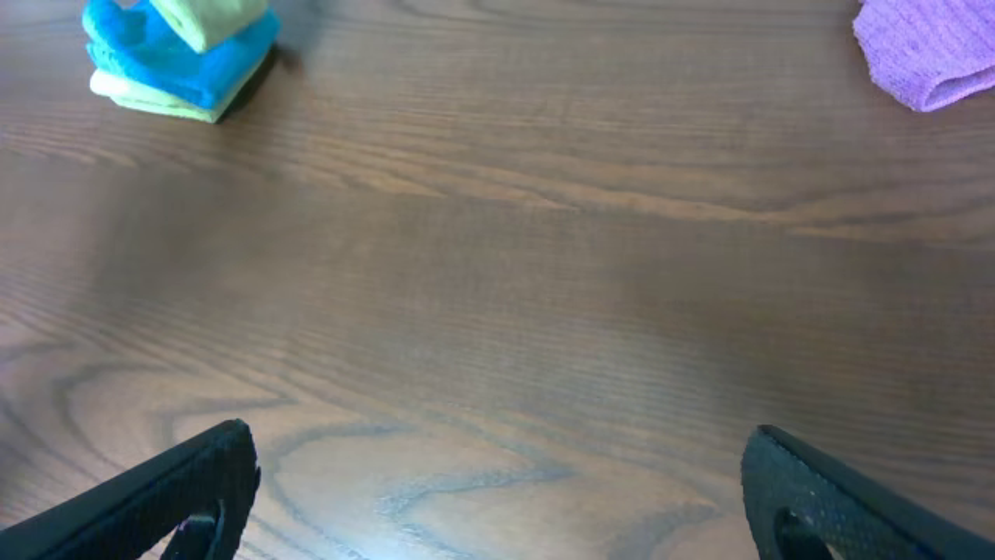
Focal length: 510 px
* **the purple cloth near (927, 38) from fingertips, gripper axes:** Right: 30 centimeters, up: 8 centimeters, forward: 31 centimeters
